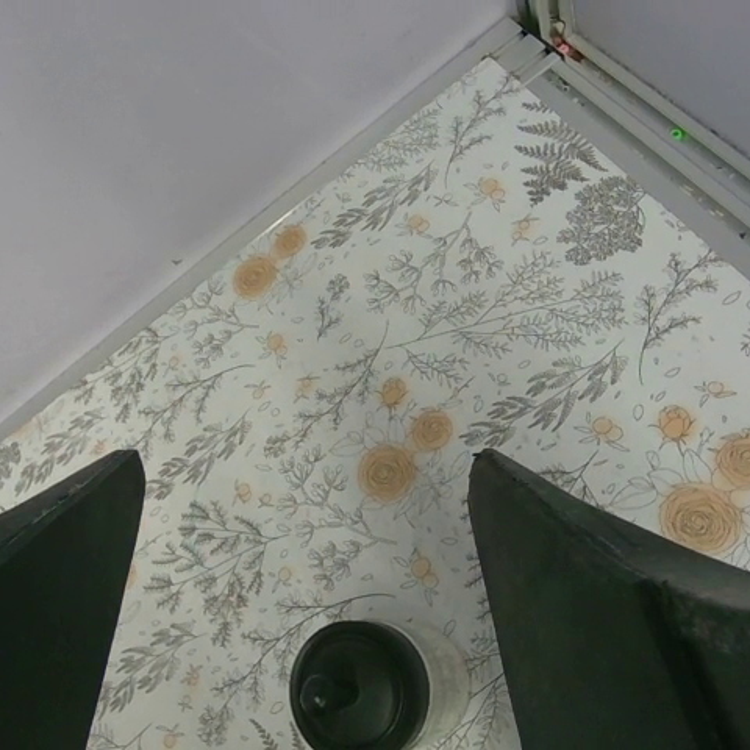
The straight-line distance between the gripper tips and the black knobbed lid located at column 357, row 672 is 191 millimeters.
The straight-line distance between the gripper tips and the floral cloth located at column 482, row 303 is 341 millimeters.
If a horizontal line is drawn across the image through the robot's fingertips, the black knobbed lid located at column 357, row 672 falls below it.
